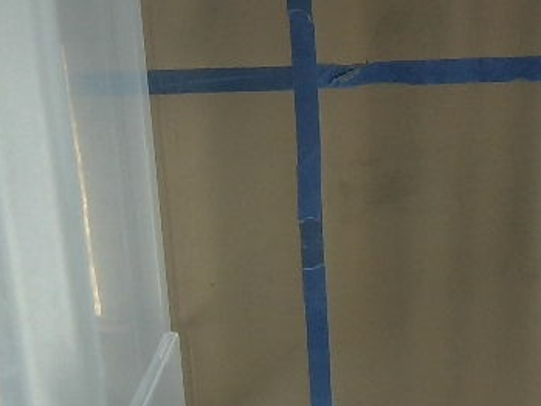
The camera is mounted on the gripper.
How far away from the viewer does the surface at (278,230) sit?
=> 317 millimeters.
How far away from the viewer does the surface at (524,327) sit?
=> 315 millimeters.
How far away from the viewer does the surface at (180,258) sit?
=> 327 millimeters.
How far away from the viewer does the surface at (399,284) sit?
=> 317 millimeters.
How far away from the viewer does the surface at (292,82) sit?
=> 296 millimeters.
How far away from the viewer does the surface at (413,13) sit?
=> 281 millimeters.
